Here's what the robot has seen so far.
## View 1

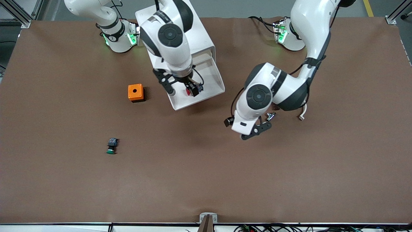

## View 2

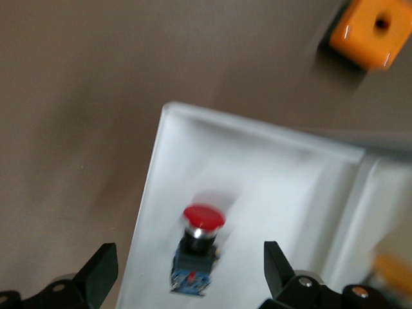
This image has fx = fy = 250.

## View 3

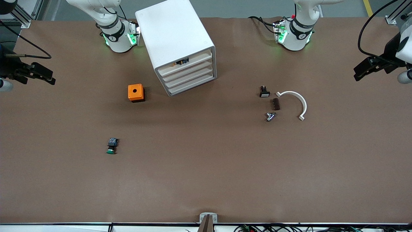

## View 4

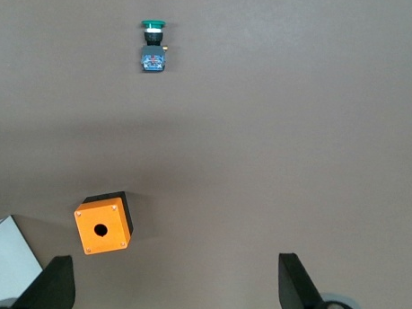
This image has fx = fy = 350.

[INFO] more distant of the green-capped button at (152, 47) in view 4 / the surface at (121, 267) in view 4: The surface at (121, 267) in view 4
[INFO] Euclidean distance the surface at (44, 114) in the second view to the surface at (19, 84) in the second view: 2.1 inches
